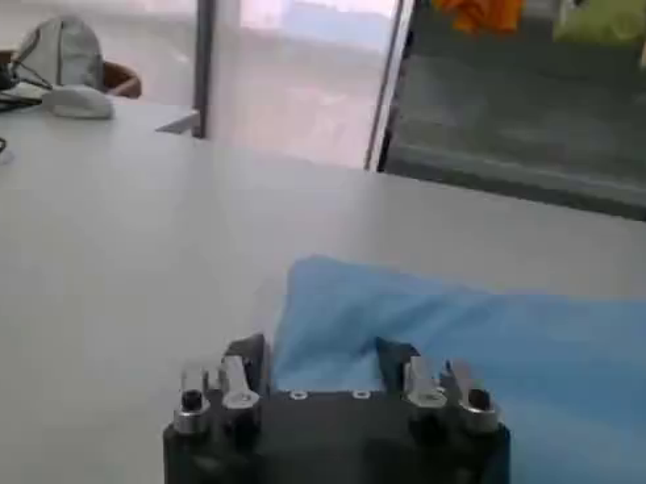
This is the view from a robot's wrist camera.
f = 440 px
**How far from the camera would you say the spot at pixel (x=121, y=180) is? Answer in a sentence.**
The spot at pixel (x=121, y=180) sits about 36.1 centimeters away.

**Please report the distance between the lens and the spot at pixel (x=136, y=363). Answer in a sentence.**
The spot at pixel (x=136, y=363) sits about 18.9 centimeters away.

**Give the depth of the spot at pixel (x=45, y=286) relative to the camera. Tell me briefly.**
Approximately 22.5 centimeters.

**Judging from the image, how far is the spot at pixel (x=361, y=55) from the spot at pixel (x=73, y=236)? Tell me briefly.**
approx 148.3 centimeters

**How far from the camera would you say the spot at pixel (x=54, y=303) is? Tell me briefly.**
Estimated at 21.4 centimeters.

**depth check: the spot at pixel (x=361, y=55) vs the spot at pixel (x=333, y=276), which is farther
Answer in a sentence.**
The spot at pixel (x=361, y=55) is more distant.

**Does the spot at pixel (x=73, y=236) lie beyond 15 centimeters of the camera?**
Yes.

